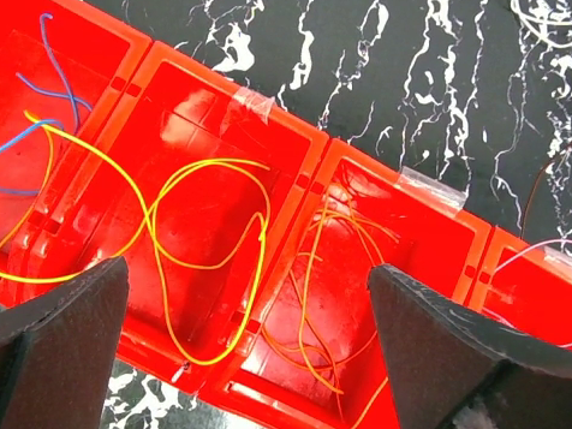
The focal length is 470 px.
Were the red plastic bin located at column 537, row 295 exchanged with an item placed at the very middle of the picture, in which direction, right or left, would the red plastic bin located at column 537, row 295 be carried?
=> Left
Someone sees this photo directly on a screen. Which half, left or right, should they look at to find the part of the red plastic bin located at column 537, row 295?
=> Right
